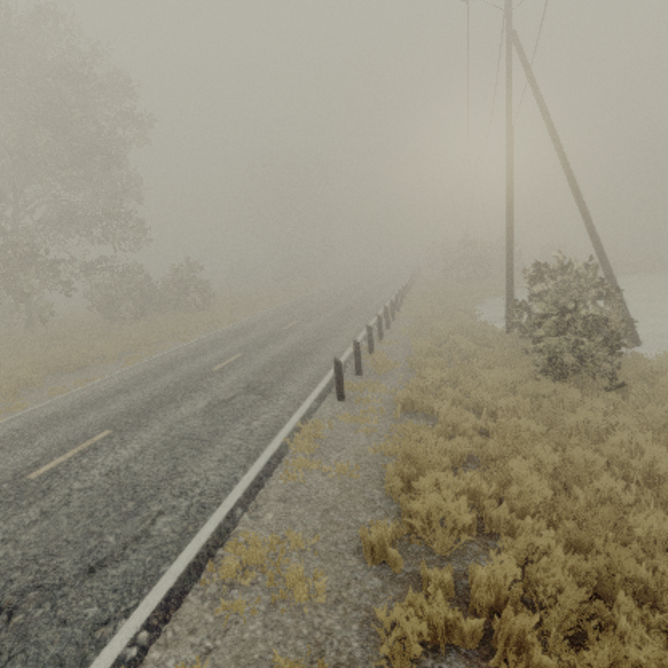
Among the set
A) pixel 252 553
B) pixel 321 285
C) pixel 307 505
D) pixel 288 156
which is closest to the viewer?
pixel 252 553

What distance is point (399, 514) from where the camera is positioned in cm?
765

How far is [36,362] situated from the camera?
59.7 ft

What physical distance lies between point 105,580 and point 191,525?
53.1 inches

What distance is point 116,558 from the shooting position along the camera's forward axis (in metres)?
6.39

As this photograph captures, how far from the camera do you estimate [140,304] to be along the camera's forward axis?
98.8 ft

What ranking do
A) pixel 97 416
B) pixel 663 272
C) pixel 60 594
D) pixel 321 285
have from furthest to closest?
pixel 321 285 > pixel 663 272 > pixel 97 416 > pixel 60 594

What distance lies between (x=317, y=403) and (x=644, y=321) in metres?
16.8

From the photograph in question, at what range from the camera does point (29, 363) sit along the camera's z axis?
1860 centimetres

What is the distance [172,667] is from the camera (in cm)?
506

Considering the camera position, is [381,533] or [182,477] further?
[182,477]

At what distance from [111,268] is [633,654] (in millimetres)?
28471

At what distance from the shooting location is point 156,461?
358 inches

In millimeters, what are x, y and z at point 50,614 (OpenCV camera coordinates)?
(-2953, 2854, 5452)

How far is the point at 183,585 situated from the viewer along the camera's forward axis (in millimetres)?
6070

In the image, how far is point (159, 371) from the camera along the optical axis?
52.4 feet

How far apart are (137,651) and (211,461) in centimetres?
403

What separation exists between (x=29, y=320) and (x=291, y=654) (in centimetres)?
2879

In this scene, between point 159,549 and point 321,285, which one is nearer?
point 159,549

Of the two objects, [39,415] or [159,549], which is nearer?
[159,549]

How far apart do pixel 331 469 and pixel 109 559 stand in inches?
150

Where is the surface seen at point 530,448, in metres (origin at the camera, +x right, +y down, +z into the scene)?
(3.02, 1.72, 8.78)

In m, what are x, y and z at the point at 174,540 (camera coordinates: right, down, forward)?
(-2.08, 2.59, 6.80)
